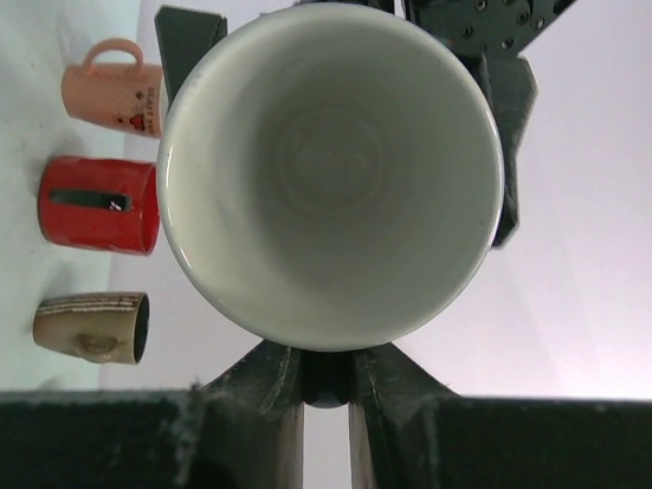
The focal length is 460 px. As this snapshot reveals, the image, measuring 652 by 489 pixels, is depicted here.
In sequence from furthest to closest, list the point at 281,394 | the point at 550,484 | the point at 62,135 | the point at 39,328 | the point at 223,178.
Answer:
the point at 62,135, the point at 39,328, the point at 223,178, the point at 281,394, the point at 550,484

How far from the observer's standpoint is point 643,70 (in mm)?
727

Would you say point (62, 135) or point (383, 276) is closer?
point (383, 276)

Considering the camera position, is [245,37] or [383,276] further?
[383,276]

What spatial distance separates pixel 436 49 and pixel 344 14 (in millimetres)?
18

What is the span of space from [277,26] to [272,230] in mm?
54

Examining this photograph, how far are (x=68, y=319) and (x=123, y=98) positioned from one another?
0.198m

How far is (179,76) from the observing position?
0.136 meters

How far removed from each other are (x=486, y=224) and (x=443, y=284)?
0.60 inches

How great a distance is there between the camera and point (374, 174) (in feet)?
0.446

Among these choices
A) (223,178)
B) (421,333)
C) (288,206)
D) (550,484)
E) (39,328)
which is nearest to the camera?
(550,484)

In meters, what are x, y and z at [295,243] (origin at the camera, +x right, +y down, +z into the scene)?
(-0.008, 0.000, 0.128)

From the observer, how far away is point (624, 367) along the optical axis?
69.4cm

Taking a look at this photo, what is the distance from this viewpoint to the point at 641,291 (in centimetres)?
70.5

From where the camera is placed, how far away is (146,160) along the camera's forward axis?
24.98 inches

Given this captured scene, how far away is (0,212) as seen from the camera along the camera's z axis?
1.075ft

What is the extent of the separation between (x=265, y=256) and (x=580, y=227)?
2.320 ft

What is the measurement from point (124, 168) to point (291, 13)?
35.5 centimetres

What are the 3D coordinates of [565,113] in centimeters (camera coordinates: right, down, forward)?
(36.5, -20.1, 70.4)

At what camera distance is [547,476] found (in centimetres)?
3.0

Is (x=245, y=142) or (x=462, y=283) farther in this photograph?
(x=245, y=142)

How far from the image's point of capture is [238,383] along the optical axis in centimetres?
8.2

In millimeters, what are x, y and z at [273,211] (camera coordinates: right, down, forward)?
(-14, -9, 130)
